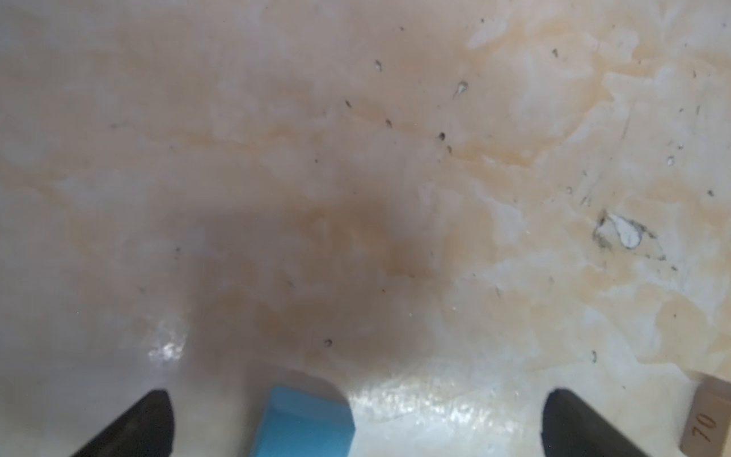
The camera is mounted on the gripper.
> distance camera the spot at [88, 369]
I'd estimate 12.3 centimeters.
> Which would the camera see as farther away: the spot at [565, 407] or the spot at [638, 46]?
That would be the spot at [638, 46].
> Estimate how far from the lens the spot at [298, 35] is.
Estimated at 12.5 centimeters.
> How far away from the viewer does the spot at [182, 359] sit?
The camera is 12.8 centimeters from the spot at [182, 359].
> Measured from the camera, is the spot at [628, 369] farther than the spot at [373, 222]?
yes
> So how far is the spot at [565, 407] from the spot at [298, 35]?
It's about 12.4 centimeters.
